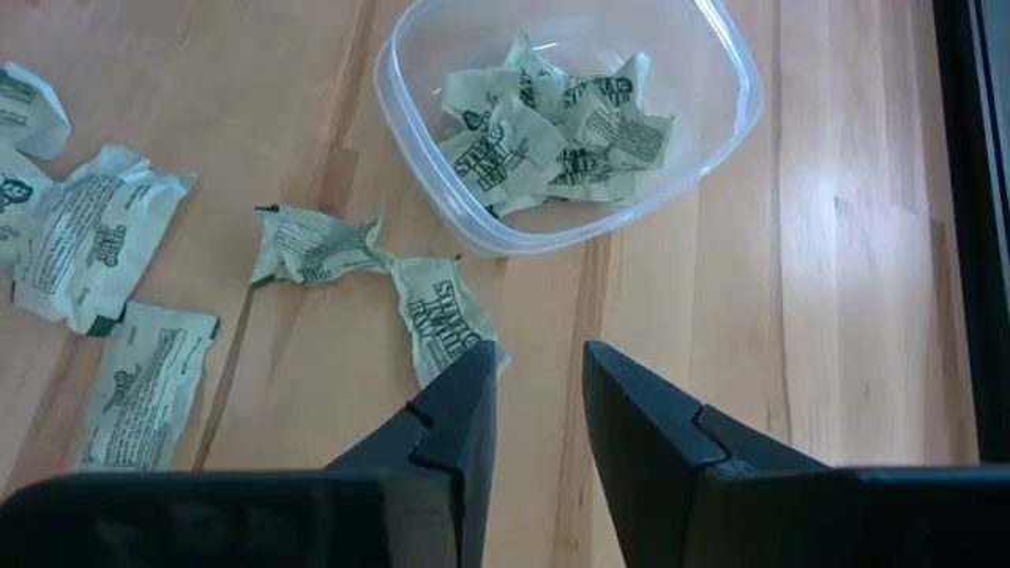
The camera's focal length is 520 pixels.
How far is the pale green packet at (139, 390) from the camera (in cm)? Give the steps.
Actual size: about 2.8 cm
Edge pixels: (96, 378), (190, 405)
Apparent size = sqrt((190 - 96)^2 + (405 - 378)^2) = 98 px
Depth = focal length * actual size / apparent size = 520 * 2.8 / 98 = 14.9 cm
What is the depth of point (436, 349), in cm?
18.0
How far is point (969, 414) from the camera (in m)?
0.269
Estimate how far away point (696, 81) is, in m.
0.230
